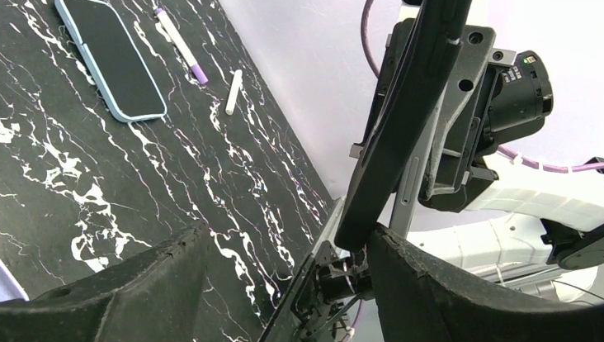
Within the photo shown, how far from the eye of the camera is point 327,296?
1.791 ft

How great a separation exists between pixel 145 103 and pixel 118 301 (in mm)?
390

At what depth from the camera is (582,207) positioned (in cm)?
39.8

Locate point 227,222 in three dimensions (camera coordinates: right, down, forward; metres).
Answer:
(-0.098, 0.068, 0.465)

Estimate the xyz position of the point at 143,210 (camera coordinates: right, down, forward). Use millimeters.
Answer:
(-164, 40, 361)

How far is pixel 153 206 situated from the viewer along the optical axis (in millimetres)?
374

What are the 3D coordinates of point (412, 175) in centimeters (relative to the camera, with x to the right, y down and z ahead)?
(5.0, 0.2, 16.4)

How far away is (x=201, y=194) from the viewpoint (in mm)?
446

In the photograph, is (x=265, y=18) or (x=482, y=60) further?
(x=265, y=18)

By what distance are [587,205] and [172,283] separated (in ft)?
1.507

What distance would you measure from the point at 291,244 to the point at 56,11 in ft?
1.400

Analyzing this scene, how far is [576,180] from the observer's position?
1.305 ft

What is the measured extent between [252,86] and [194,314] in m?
0.615

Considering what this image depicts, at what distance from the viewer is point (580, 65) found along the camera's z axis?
619mm

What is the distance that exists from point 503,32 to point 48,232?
72.3cm

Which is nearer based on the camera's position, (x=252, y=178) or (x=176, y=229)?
(x=176, y=229)

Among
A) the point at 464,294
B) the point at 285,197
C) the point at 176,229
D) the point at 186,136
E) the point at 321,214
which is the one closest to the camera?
the point at 464,294

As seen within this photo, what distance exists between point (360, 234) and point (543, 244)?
0.437 metres

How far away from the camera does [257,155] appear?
60.2 centimetres

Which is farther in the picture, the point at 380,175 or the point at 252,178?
the point at 252,178

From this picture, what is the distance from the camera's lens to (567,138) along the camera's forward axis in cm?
66.3

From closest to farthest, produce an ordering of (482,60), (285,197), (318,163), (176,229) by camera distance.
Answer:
(482,60)
(176,229)
(285,197)
(318,163)

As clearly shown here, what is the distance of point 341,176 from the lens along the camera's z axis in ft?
2.680
